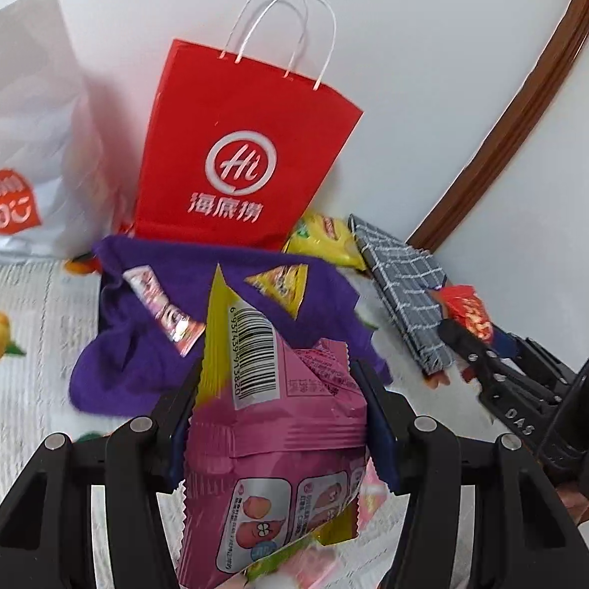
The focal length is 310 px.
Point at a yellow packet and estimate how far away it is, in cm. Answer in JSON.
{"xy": [283, 285], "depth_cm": 39.9}
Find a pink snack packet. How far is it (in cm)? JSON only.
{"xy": [181, 328], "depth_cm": 31.5}
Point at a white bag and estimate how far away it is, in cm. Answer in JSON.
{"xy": [56, 197], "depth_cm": 23.9}
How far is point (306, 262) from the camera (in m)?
0.472
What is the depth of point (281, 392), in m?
0.084
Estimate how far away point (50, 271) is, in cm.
29.8
